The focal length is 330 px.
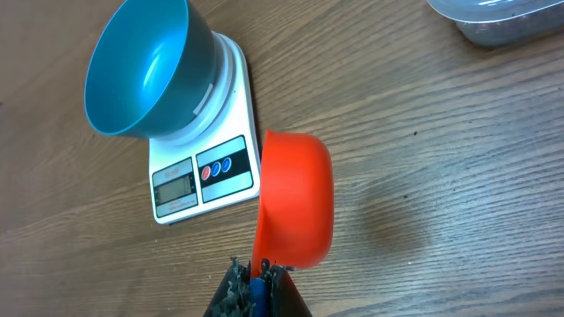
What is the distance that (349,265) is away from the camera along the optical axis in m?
0.262

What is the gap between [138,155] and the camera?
1.474 ft

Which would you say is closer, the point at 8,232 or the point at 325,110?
the point at 325,110

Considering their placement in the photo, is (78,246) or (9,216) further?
(9,216)

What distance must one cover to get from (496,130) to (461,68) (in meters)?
0.056

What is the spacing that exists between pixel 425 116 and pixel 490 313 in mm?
144

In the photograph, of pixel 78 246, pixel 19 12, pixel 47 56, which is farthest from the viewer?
pixel 47 56

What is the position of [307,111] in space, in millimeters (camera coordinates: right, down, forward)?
(25, -46, 321)

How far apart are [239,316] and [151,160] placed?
36.5 centimetres

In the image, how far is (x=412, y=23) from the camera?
0.289m

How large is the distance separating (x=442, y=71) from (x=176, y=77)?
0.220m

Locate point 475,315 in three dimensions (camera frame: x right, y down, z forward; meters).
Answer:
(0.126, 0.102, 0.213)

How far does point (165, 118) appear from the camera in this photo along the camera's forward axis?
305 mm

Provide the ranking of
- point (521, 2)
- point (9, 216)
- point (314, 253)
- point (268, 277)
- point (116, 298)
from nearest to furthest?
point (268, 277)
point (314, 253)
point (521, 2)
point (116, 298)
point (9, 216)

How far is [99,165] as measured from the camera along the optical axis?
0.497 meters

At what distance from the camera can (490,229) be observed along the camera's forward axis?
22.1 centimetres

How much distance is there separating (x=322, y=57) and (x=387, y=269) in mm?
206

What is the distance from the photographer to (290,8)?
37.0 cm

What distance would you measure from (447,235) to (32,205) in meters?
0.688

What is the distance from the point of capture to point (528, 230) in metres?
0.211

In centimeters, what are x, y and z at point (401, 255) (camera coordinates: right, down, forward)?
(8.9, 7.3, 24.5)

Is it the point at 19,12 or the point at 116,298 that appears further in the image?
the point at 19,12

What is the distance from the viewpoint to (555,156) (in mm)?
214
